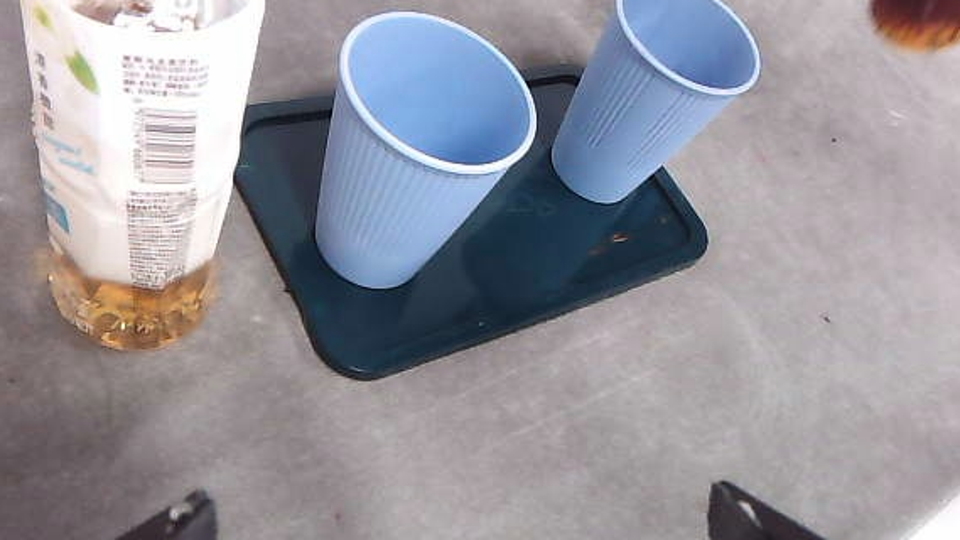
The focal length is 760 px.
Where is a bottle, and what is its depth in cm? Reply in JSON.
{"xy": [142, 10], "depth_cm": 19.1}
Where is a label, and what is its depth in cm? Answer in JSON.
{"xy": [139, 108], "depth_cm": 20.9}
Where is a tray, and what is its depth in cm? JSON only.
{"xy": [540, 252], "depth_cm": 43.0}
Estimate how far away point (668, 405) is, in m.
0.413
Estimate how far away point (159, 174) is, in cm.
23.2
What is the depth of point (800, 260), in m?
0.513
